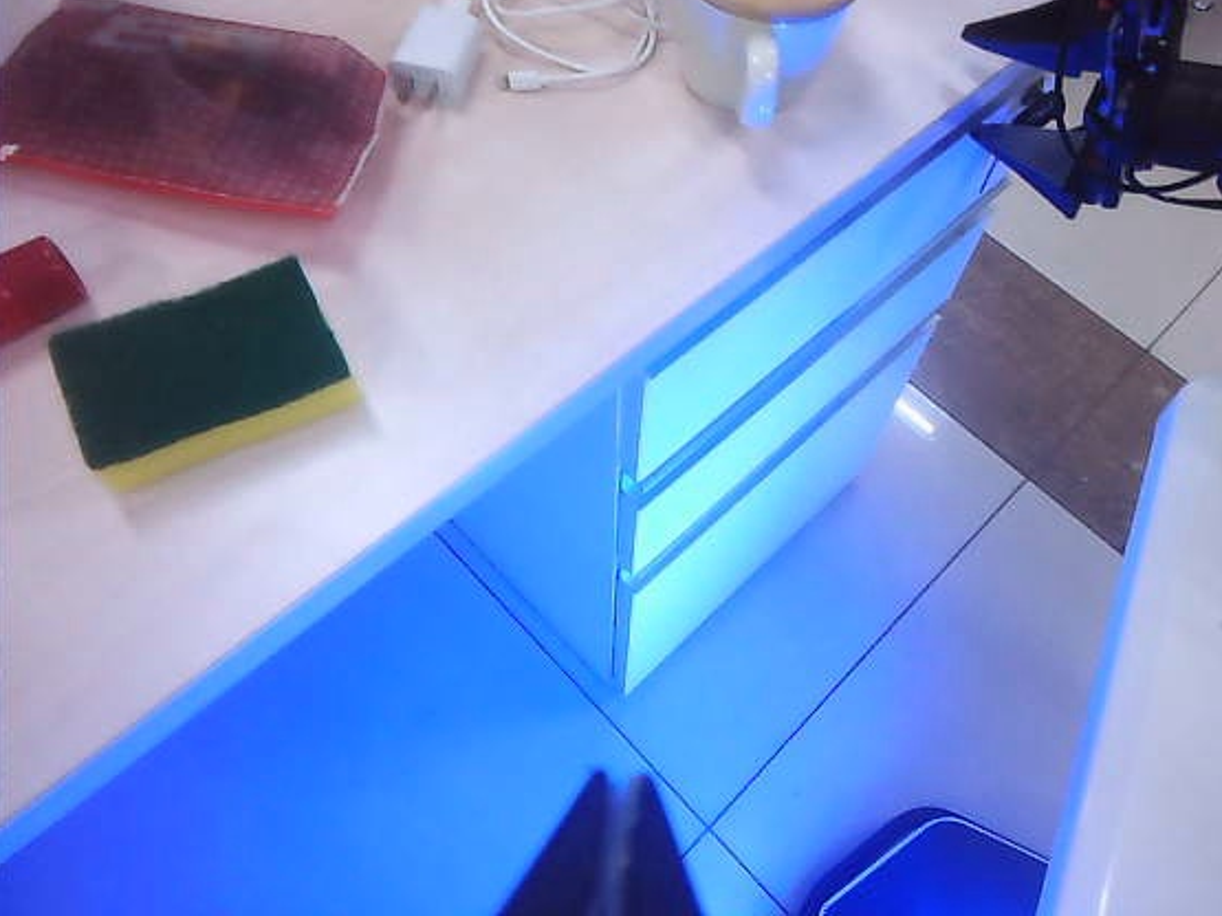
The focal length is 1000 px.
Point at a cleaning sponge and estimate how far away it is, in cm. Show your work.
Pixel: (197, 368)
Edge pixels: (178, 297), (230, 449)
Size in the image = √((230 − 178)² + (449 − 297)²) = 161 px
Real size ≈ 7.0 cm
Depth = focal length × real size ÷ size in the image = 1000 × 7.0 ÷ 161 = 43.5 cm
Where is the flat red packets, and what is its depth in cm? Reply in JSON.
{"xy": [190, 100], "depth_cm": 48.0}
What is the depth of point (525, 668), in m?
1.181
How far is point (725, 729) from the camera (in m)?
1.175
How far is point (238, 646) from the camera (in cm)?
38.4
